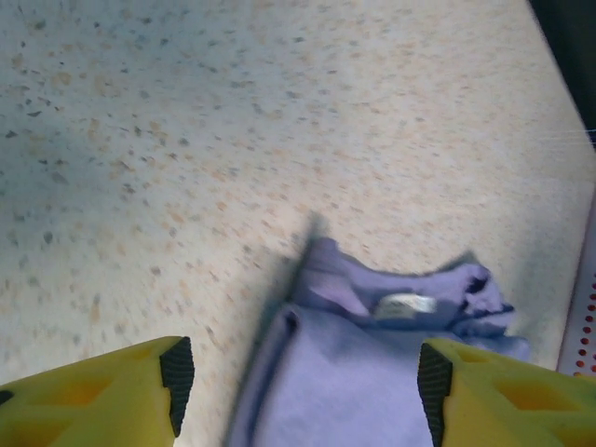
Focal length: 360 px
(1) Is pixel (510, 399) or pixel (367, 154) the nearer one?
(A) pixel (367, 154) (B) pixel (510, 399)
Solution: (B)
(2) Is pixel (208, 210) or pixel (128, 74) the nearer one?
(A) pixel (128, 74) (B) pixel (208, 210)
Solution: (A)
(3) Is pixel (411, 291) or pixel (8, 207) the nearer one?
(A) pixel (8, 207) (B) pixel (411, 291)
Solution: (A)
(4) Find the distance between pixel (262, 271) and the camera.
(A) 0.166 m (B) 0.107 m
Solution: (A)
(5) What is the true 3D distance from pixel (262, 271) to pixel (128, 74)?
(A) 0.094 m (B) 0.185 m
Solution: (A)
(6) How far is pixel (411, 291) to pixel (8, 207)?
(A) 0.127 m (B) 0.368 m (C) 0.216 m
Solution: (C)
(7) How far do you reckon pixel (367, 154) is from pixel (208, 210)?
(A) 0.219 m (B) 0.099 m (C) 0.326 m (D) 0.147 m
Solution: (B)
